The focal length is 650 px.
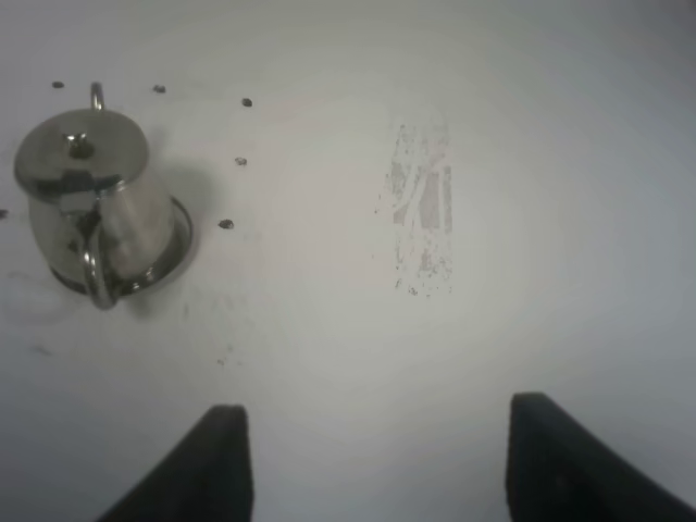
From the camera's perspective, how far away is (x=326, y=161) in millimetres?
506

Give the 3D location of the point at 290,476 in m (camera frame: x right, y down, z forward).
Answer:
(-0.030, 0.116, 0.360)

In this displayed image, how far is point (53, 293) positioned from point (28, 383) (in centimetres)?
6.4

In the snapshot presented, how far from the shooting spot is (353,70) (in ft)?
1.88

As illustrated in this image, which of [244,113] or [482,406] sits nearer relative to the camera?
[482,406]

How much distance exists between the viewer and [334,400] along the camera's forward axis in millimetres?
388

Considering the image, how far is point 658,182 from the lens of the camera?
0.50 metres

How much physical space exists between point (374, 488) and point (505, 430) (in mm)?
83

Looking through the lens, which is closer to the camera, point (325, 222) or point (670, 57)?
point (325, 222)

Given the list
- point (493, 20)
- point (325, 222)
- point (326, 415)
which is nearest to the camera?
point (326, 415)

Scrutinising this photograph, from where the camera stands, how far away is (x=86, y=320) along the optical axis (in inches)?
16.38

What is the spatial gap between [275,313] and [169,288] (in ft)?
0.24

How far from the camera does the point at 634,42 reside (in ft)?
1.98

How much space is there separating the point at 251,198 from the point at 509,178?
0.638 ft

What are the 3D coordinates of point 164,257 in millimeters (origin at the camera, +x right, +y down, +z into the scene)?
(-118, -5, 426)

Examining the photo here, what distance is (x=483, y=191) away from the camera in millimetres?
490

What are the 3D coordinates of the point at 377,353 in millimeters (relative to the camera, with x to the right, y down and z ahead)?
(20, 55, 407)

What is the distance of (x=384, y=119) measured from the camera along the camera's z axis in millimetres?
536

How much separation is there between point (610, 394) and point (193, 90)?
393mm

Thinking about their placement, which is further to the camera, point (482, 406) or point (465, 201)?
point (465, 201)

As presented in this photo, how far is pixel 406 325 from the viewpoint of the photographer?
42.0 cm

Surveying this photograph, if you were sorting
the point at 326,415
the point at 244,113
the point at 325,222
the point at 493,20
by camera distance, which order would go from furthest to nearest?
the point at 493,20, the point at 244,113, the point at 325,222, the point at 326,415

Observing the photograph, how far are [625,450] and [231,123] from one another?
365 millimetres
